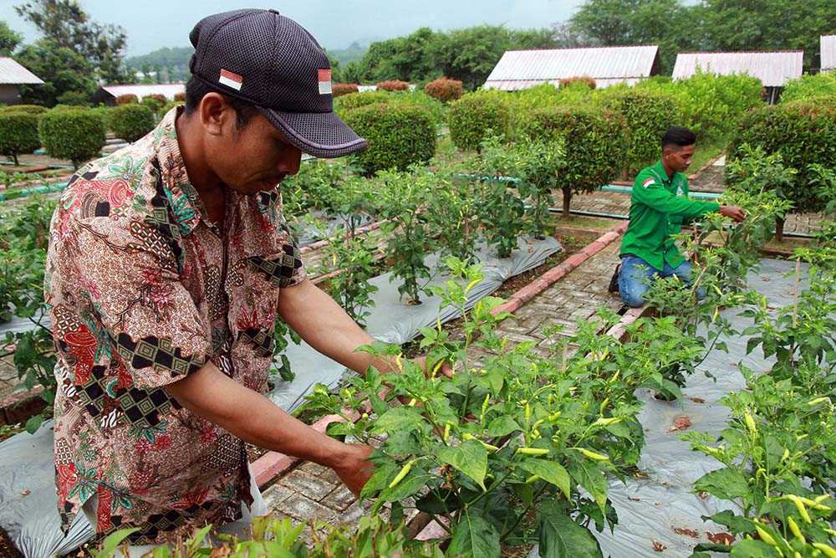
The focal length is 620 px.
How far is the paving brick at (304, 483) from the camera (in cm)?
317.2
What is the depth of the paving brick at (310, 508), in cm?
299.3
